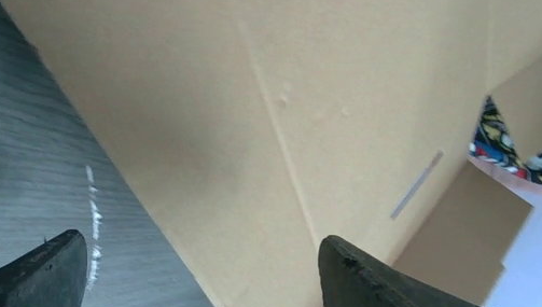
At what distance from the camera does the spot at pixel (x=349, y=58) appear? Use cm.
20.8

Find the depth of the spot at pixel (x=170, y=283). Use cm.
30.5

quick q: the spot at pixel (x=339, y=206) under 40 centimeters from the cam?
yes

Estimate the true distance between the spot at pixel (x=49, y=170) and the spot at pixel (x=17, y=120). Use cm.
2.7

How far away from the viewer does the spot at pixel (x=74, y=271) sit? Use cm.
12.4

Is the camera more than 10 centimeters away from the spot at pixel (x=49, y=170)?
yes

